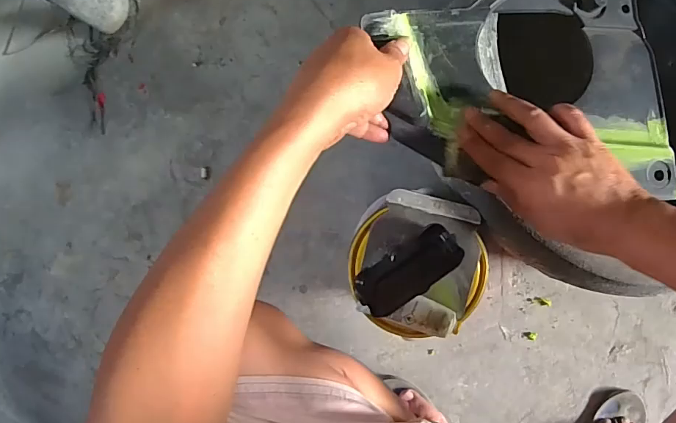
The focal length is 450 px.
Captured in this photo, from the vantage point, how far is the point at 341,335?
0.649 meters

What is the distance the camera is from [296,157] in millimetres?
275

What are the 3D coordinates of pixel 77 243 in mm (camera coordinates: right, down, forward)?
(-474, 50, 713)

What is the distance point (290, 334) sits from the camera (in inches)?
13.35

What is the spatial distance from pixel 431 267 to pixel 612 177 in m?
0.199

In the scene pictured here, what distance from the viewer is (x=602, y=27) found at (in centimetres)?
38.0

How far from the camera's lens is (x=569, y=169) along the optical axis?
31.4cm

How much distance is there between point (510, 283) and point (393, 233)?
0.839 ft

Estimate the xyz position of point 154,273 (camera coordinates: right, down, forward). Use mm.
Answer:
(-110, 34, 249)

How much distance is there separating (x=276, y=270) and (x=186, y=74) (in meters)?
0.337

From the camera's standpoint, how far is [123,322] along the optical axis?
23.7cm

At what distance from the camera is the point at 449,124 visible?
1.294 feet

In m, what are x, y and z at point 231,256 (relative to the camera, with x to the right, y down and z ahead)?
(-0.062, 0.025, 0.255)

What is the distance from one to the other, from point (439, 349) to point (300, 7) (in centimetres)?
55.7

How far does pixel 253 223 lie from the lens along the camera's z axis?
0.264 m

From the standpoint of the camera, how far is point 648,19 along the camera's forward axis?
0.558 meters

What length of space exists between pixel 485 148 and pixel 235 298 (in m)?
0.241
